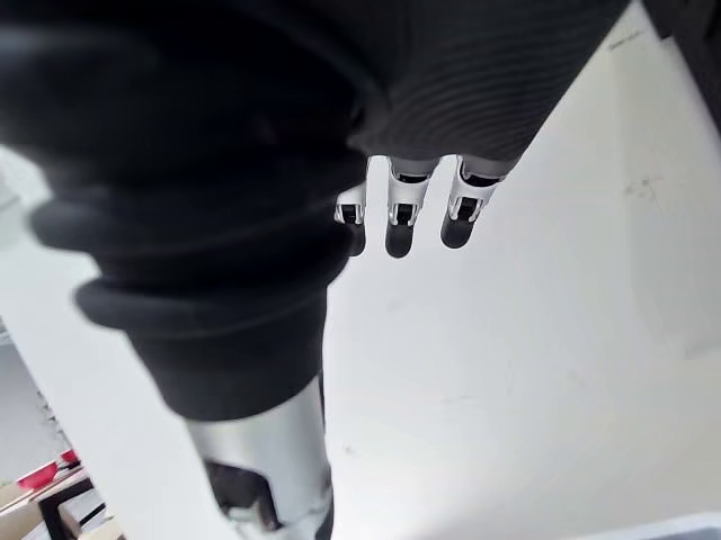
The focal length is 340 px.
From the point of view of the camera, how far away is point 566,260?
0.441 m

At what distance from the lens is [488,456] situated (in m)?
0.474

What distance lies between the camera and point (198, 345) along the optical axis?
6.7 cm

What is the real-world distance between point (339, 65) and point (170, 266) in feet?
0.135

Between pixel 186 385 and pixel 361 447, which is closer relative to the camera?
pixel 186 385

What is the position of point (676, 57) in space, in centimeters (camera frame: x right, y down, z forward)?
(39.4, -27.6, 40.1)

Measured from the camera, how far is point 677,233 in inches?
16.43

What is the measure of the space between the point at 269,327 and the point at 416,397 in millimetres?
456

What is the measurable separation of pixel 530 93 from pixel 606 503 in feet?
1.936

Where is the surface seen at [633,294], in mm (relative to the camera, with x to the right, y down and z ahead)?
(356, 12, 431)

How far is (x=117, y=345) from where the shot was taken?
53.7 cm

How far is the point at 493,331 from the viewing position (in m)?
0.461

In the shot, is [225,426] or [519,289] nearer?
[225,426]

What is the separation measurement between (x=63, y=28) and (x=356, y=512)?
0.603m

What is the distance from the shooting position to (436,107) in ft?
0.246

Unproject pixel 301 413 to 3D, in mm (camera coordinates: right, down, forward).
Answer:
(-13, 33, 89)

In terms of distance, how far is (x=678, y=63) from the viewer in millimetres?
401

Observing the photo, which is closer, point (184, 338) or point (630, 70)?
point (184, 338)

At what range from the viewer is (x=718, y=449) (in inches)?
16.77

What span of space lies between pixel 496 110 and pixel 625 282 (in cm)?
47.4

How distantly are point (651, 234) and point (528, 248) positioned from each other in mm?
144
